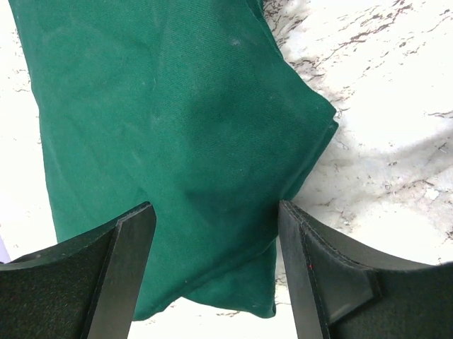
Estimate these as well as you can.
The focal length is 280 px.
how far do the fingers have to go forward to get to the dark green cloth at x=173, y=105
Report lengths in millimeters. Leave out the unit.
31

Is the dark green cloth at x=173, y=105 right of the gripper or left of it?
left

